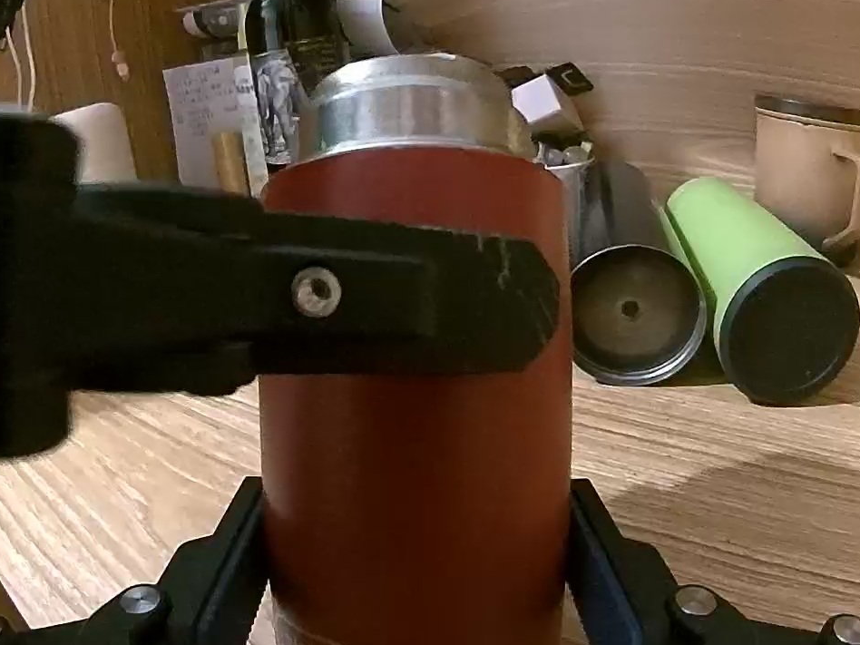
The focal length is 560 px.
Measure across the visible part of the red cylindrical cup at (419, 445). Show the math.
Real span ≈ 5.6 cm
Edge pixels: (262, 444), (570, 447)
Span in pixels = sqrt((570 - 262)^2 + (447 - 444)^2) = 308 px
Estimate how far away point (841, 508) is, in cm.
14.6
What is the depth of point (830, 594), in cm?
11.9
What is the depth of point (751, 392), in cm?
20.2
